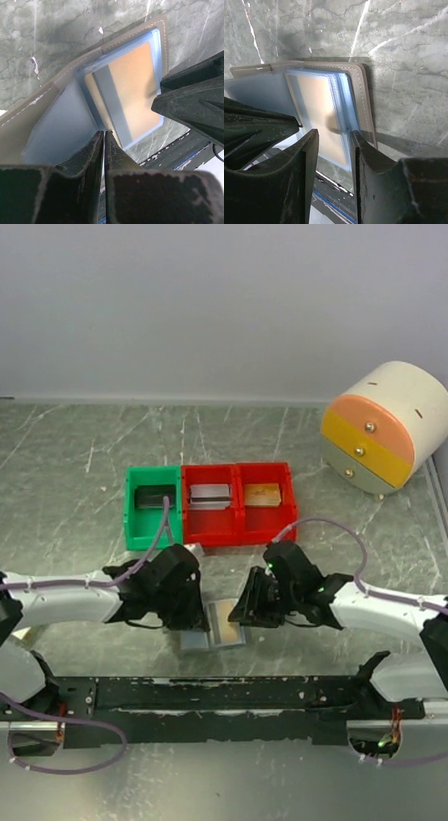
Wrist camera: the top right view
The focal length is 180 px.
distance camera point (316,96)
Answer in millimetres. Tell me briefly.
That's 149 millimetres.
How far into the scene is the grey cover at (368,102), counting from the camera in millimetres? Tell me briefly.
I'd say 128 millimetres.
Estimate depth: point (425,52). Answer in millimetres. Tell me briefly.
92 millimetres or so.
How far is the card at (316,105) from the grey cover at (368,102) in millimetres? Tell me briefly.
Just about 47 millimetres.
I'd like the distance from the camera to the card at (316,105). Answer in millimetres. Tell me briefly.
155 millimetres, roughly.
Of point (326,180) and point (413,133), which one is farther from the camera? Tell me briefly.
Farther: point (326,180)
